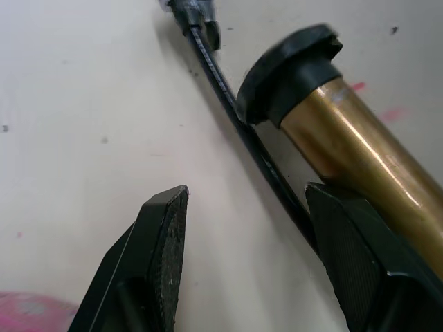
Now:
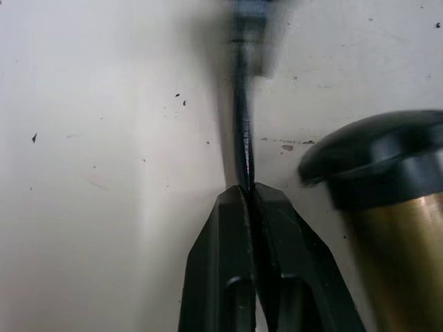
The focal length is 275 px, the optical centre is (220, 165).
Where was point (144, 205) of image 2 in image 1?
[184, 161]
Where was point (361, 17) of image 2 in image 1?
out of view
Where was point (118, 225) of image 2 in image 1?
[170, 180]
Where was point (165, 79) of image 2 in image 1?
[173, 70]
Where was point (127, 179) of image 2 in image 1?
[168, 147]
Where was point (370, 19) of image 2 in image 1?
out of view
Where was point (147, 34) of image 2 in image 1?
[151, 44]
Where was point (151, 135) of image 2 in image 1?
[175, 111]
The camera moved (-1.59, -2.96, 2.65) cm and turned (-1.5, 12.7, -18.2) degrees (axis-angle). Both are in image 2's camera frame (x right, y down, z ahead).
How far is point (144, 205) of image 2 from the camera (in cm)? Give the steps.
Same point in image 1: (184, 161)
Lens distortion: small
Corrected for the turn = (184, 161) rotated by (1.5, -12.7, 18.2) degrees = (125, 132)
Disparity in y = 132 − 205 = -73 px
Pixels from centre = 132 − 165 = -33 px
Depth = (focal length × move down − pixels from centre × move ahead) / disparity = (275 × (-2.96) − (-33) × 2.65) / (-73) = (-814 − (-87.45)) / (-73) = -726.55 / (-73) = 10.0 cm
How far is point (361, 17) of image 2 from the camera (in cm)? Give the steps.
Same point in image 1: out of view, so can't triangulate
Depth by eye ≈ 10.9 cm
